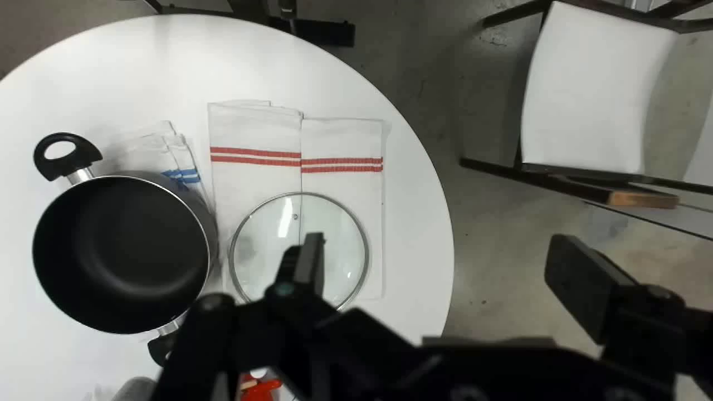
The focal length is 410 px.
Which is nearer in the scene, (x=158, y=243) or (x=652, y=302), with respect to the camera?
(x=652, y=302)

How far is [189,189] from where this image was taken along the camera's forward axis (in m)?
0.689

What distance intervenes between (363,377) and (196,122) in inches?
26.50

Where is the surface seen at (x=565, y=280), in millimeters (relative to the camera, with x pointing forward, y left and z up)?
(148, -75, -28)

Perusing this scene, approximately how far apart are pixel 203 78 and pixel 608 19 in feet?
3.071

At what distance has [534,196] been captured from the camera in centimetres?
160.0

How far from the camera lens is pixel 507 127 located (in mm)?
1529

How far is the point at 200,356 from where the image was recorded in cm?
8.8

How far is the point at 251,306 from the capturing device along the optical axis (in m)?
0.115

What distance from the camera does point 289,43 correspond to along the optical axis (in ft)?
2.191

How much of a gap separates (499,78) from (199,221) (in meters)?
1.249

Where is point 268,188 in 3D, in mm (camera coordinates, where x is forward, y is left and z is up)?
(704, 154, 24)

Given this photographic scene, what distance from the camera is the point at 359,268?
0.753 m

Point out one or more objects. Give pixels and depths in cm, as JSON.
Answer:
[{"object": "lid", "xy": [340, 245], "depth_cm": 74.0}, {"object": "chair", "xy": [591, 89], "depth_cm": 101.2}]

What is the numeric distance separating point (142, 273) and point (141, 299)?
0.044 meters

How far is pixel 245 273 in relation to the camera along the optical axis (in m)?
0.727

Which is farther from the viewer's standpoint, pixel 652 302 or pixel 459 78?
pixel 459 78

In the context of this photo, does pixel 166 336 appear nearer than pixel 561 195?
Yes
